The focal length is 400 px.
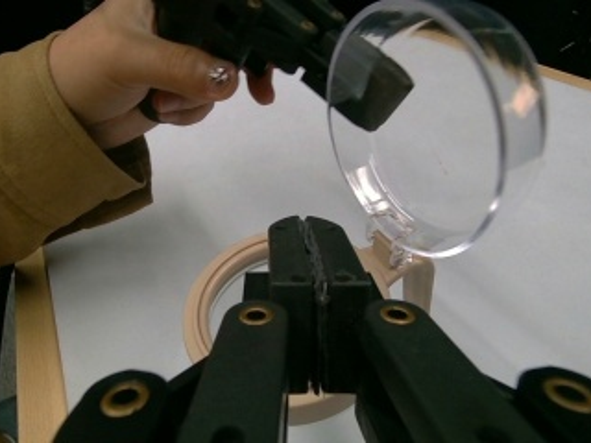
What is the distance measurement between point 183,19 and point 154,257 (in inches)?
6.98

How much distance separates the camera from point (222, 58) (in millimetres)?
183

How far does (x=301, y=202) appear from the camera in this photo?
32.5cm

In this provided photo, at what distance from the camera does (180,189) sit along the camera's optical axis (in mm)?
352

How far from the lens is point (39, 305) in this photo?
27.5 cm

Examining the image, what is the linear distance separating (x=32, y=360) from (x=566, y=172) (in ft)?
1.31

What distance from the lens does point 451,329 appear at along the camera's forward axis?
23.5cm

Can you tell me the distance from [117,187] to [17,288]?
137 millimetres

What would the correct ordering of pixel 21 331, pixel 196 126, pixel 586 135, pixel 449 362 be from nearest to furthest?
pixel 449 362 → pixel 21 331 → pixel 586 135 → pixel 196 126

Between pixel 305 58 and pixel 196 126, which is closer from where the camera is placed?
pixel 305 58

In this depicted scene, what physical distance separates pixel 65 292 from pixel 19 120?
0.447 ft

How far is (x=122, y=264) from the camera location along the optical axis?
0.29 m

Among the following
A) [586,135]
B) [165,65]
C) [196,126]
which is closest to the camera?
[165,65]

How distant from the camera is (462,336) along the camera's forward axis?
9.13 inches

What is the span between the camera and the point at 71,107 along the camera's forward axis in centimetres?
19.9

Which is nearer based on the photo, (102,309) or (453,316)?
(453,316)

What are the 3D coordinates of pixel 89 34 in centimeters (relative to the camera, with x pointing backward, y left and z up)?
(-18.1, 9.7, 8.8)

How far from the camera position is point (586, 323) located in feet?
0.76

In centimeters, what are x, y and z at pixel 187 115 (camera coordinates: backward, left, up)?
(-21.8, 6.0, 5.9)

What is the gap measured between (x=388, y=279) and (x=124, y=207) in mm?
194

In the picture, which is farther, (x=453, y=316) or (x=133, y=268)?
(x=133, y=268)

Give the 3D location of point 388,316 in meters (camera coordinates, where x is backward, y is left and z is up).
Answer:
(-0.070, -0.016, -0.016)

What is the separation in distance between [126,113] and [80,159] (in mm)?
36
